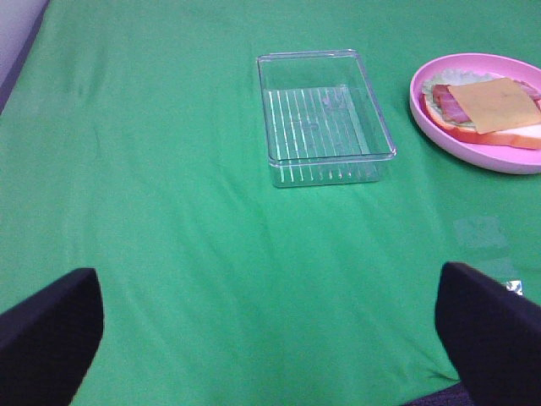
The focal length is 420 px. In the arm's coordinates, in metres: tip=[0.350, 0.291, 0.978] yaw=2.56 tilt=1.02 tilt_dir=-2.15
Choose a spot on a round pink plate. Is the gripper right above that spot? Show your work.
Round pink plate: at (508, 160)
Going straight down, the gripper lands: below the picture
Error right in the picture ≈ 0.262 m
Error up in the picture ≈ 0.249 m
Picture right, in the arm's axes = (cos(yaw), sin(yaw)) = (cos(2.56), sin(2.56)) = (-0.836, 0.549)
Picture up, in the arm's axes = (-sin(yaw), cos(yaw)) = (-0.549, -0.836)
Move = error right × picture right + error up × picture up = 0.262 × (-0.836, 0.549) + 0.249 × (-0.549, -0.836) = (-0.356, -0.064) m
Target = tip + move = (0.350, 0.291) + (-0.356, -0.064) = (-0.006, 0.227) m
Distance to move = √((-0.356)² + (-0.064)²) = 0.362 m
Lined up (within 0.02 m)? 0.362 ≥ 0.02, so no
